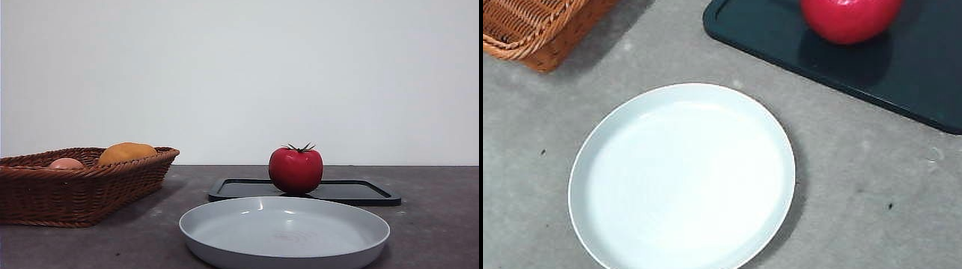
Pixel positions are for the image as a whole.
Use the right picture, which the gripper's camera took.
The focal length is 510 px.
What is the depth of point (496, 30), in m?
0.553
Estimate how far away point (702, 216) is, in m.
0.405
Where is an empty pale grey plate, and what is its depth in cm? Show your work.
Pixel: (681, 183)
Opposite edges: (575, 228), (789, 142)
Span in pixels = √((789 - 575)² + (228 - 142)²) = 231 px
Physical span ≈ 18.6 cm
Depth = focal length · physical span / span in pixels = 510 · 18.6 / 231 = 41.1 cm
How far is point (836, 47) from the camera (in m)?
0.453
